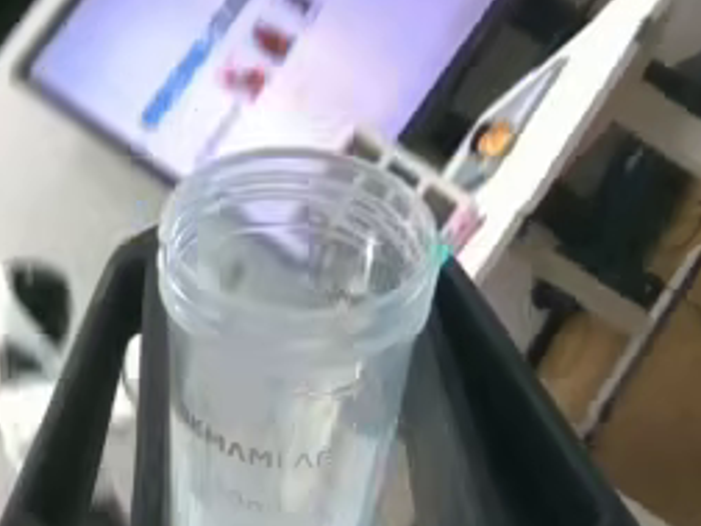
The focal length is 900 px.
By my estimate, the spot at (51, 324) is 184cm from the camera.
Measured in 3D, the distance from the spot at (143, 126) to the spot at (51, 324) is 109cm.
A string stretched from the spot at (168, 51) to the spot at (68, 143) would measure 51cm.
The scene depth at the spot at (68, 143) is 302cm.
Looking through the camera, the spot at (566, 391) is about 284cm away.
From the viewpoint of this photo, the spot at (168, 51) is 282cm away.
